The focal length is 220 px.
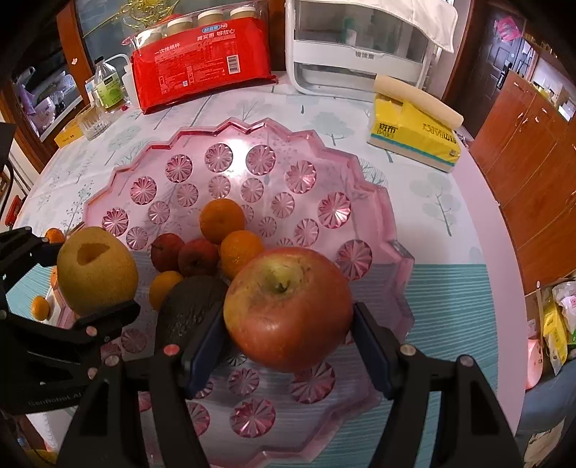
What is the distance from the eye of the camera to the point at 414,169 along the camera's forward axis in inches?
9.90

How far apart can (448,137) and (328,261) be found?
281 mm

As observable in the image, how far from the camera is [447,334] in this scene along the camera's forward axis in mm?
157

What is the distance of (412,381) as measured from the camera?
0.176 feet

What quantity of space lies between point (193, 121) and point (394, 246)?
36.3cm

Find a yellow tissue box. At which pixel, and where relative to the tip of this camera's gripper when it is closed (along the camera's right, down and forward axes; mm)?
(414,137), offset (165, -182, 100)

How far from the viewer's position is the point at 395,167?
25.1 centimetres

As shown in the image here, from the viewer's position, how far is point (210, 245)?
167 millimetres

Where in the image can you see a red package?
(202, 58)

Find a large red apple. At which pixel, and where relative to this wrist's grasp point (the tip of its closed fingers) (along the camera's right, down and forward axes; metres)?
[288,308], offset (-0.001, -0.012, -0.043)

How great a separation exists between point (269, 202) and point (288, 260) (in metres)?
0.11

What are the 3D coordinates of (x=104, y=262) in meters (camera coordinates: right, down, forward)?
(-0.117, 0.009, 0.103)

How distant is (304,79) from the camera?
0.31 m

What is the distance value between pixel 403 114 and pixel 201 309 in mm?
312

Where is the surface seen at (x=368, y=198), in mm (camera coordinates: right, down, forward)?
(57, -35, 146)

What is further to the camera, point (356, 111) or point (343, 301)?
point (356, 111)

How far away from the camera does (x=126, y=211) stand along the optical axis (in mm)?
170

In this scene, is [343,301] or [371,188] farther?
[371,188]

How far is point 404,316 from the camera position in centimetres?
10.2

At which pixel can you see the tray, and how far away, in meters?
[374,202], 0.143 meters

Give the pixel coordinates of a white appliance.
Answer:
(360, 47)

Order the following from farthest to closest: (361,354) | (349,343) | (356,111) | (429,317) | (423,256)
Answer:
(356,111) → (423,256) → (429,317) → (349,343) → (361,354)
